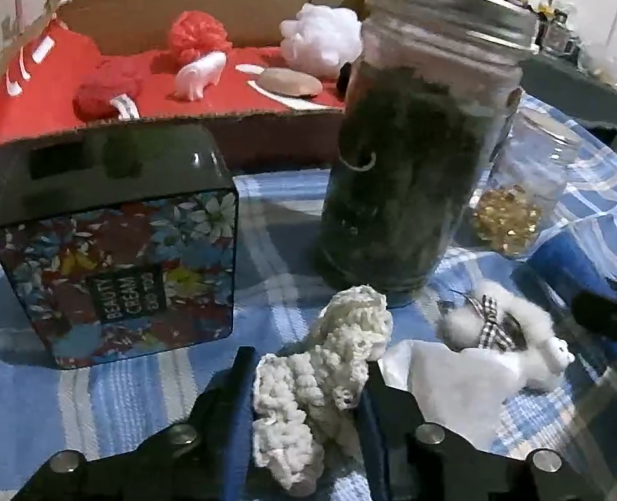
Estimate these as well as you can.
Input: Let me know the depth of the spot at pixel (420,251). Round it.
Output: 6 in
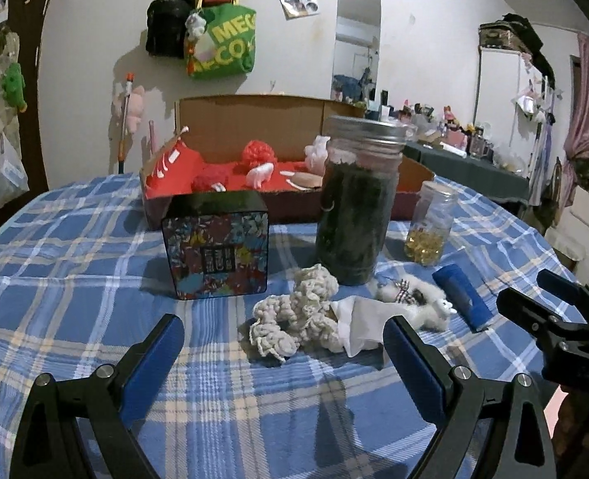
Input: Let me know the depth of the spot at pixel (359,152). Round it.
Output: 6 in
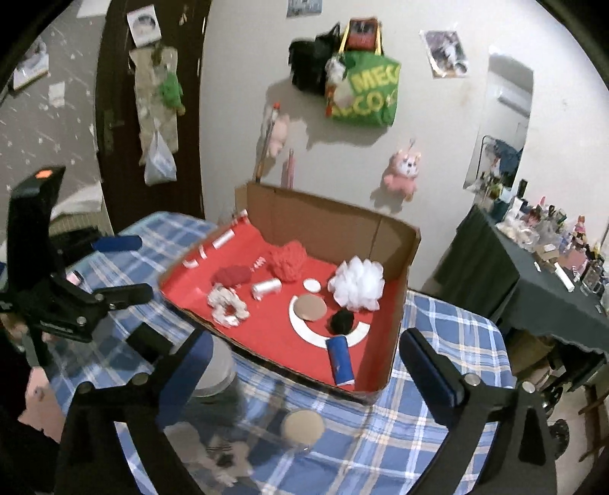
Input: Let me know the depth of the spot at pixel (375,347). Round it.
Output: 13 in
